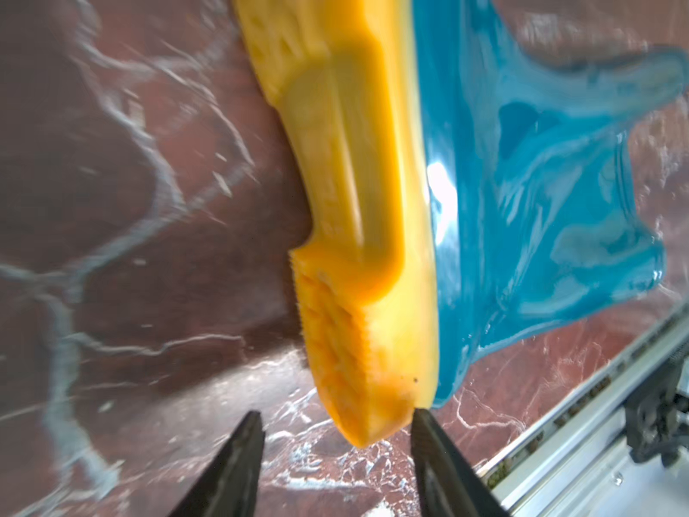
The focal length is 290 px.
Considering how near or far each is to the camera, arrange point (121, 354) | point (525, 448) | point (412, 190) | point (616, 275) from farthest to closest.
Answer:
point (525, 448) → point (616, 275) → point (121, 354) → point (412, 190)

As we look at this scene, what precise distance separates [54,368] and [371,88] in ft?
0.449

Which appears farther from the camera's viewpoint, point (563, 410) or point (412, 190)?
point (563, 410)

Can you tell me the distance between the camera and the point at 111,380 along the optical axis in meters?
0.108

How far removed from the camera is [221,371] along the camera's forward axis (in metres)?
0.125

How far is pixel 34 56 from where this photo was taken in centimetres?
8.9

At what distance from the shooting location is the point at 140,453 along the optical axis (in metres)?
0.115

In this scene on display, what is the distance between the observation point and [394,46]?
69 mm

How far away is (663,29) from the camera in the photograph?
236 mm

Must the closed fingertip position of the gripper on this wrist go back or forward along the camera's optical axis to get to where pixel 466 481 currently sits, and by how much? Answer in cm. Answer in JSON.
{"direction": "back", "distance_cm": 3.0}

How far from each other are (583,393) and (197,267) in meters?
0.328

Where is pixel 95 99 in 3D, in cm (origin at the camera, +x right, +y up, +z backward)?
(-8.6, 5.1, -9.6)

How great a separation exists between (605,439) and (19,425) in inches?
16.29

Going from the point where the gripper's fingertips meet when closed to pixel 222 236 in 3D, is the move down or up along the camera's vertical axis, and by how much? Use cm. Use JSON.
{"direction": "up", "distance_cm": 5.9}

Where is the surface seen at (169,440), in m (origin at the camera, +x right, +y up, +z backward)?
(-0.074, -0.072, -0.119)

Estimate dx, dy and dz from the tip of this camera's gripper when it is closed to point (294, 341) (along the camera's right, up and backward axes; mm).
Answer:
(-21, 13, -42)

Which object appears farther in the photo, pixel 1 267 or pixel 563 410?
pixel 563 410

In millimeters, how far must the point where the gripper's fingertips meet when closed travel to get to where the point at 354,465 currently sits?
88

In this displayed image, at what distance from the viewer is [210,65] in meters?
0.109

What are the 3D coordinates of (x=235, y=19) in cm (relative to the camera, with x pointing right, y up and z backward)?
(-4.3, 8.7, -11.1)

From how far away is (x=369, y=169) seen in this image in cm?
7.9

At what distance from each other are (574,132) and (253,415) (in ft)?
0.733

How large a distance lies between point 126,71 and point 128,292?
74mm

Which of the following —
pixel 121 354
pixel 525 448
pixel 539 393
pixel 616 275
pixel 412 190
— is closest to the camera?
pixel 412 190

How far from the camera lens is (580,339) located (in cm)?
24.2

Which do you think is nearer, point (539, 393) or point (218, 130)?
point (218, 130)
